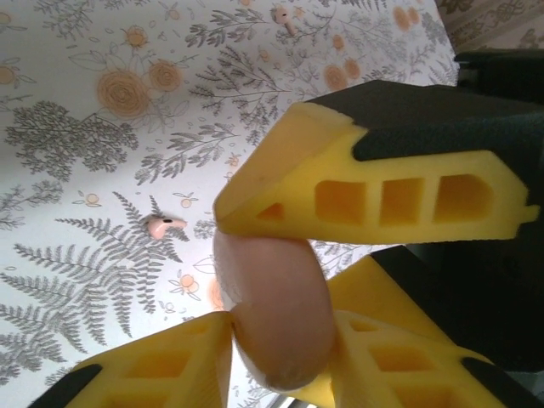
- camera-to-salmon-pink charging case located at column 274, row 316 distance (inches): 3
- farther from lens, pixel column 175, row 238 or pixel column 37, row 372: pixel column 175, row 238
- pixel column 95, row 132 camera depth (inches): 10
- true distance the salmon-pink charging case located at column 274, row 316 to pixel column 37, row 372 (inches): 9
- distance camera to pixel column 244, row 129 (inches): 13
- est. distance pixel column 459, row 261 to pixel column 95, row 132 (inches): 10
